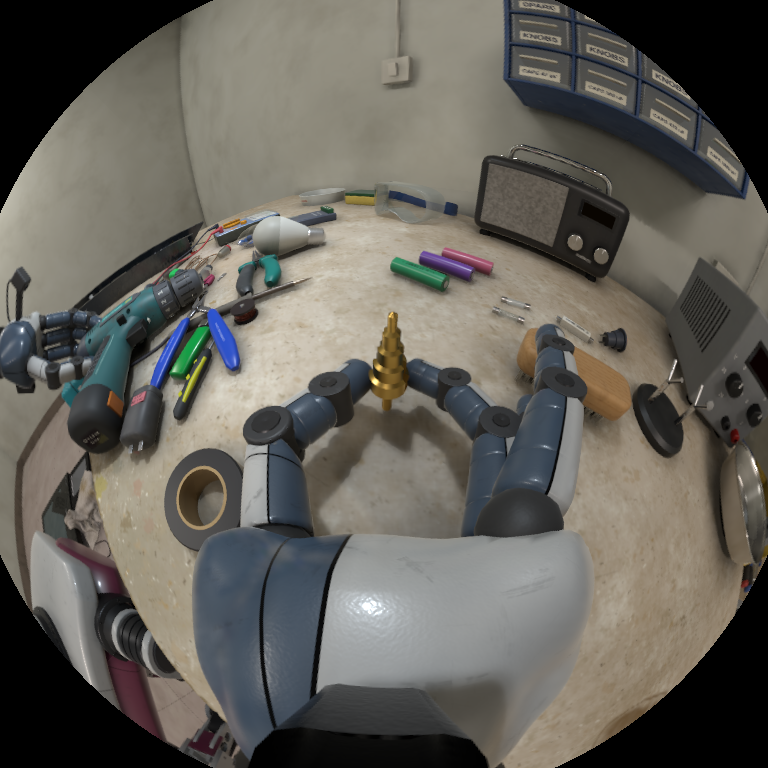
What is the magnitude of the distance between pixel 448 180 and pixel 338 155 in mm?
374

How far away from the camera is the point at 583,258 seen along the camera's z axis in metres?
0.282

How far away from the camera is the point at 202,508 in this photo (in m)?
0.108

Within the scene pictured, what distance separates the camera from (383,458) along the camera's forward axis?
133mm

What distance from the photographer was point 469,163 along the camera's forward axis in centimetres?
38.7

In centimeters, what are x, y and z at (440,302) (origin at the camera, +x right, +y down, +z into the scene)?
(5.3, -7.7, 22.6)

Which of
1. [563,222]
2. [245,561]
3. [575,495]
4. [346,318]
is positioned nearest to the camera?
[245,561]

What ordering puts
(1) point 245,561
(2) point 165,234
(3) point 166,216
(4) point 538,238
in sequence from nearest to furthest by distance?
(1) point 245,561
(4) point 538,238
(3) point 166,216
(2) point 165,234

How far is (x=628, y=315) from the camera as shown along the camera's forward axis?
25.0cm

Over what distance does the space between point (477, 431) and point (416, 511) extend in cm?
5.5

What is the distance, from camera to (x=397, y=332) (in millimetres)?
103

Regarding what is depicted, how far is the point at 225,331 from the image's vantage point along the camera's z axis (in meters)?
0.183

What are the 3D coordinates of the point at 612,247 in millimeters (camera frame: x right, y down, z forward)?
(353, -211, 236)

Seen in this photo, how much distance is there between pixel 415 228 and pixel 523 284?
0.219 metres

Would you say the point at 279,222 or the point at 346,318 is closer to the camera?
the point at 346,318

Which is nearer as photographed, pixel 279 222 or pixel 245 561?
pixel 245 561

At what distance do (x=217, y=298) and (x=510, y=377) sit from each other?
12.47 inches

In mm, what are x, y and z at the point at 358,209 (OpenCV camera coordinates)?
(-58, -396, 479)

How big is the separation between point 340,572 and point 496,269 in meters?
0.345

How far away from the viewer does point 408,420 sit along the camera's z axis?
148 mm

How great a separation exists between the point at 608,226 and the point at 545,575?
0.454 metres

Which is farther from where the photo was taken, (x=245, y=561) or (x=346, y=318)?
(x=346, y=318)

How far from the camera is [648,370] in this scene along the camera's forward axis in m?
0.179
